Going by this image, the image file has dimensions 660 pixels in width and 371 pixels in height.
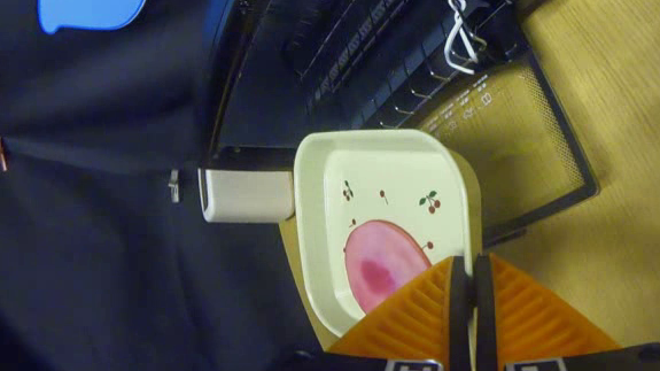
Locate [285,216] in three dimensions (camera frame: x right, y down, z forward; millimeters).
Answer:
(-83, 65, 680)

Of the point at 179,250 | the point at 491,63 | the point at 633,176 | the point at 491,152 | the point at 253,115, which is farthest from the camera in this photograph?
the point at 179,250

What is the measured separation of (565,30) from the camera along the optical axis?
0.19 m

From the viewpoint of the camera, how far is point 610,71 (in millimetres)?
171

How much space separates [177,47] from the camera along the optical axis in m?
0.83

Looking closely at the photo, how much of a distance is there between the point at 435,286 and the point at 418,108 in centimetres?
19.3

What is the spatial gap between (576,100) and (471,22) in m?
0.09

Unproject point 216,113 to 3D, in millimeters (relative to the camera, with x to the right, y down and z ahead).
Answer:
(-93, -59, 288)

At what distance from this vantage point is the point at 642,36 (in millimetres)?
145

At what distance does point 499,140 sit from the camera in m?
0.26

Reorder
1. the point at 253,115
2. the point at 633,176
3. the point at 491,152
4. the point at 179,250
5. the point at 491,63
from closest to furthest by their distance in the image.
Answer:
the point at 633,176 → the point at 491,63 → the point at 491,152 → the point at 253,115 → the point at 179,250

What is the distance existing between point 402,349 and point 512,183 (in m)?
0.21

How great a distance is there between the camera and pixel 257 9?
183 mm

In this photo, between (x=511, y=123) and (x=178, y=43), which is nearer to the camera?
(x=511, y=123)

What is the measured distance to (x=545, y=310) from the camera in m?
0.10

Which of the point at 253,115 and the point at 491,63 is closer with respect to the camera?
the point at 491,63

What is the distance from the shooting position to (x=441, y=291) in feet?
0.41

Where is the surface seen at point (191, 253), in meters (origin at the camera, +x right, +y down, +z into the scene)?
(-0.314, 0.177, 0.777)

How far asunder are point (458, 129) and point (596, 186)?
139 millimetres

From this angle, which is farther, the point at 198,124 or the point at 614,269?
the point at 198,124

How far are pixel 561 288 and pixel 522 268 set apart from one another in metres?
0.04

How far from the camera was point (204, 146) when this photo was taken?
333mm

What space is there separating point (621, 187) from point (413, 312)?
0.17 m
